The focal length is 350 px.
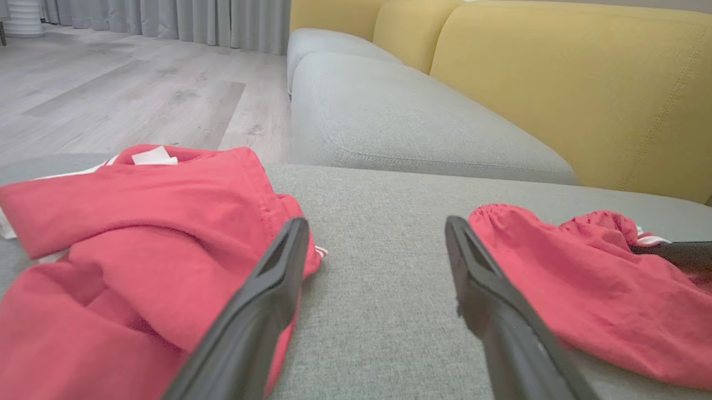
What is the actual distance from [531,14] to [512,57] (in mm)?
129

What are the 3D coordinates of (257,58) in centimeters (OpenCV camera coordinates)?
(-83.6, -121.0, 298.7)

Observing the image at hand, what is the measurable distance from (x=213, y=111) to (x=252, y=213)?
1603mm

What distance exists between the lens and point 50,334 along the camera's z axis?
0.13 m

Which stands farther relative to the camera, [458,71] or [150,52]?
[150,52]

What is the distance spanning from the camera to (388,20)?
7.422 feet

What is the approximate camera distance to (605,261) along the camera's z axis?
212 mm

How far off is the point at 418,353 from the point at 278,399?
78 millimetres

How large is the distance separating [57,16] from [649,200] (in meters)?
4.16

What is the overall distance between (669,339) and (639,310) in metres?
0.02

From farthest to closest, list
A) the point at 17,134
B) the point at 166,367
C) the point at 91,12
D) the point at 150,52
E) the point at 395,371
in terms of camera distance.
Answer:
the point at 91,12 → the point at 150,52 → the point at 17,134 → the point at 395,371 → the point at 166,367

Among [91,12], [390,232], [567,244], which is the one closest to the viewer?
[567,244]

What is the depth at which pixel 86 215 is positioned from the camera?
179 mm

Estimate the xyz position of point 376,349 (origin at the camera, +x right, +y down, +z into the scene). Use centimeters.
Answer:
(1.1, 8.3, 18.9)

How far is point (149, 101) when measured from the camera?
1641 millimetres

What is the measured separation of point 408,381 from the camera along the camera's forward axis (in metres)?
0.17

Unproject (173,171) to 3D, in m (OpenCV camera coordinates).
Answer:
(-0.118, -0.018, 0.227)

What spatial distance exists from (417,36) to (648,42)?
1.25m

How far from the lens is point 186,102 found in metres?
1.70

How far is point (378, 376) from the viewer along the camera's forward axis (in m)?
0.18

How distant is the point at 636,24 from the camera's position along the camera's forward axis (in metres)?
0.67

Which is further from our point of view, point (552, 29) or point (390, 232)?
point (552, 29)

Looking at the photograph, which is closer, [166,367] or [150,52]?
[166,367]
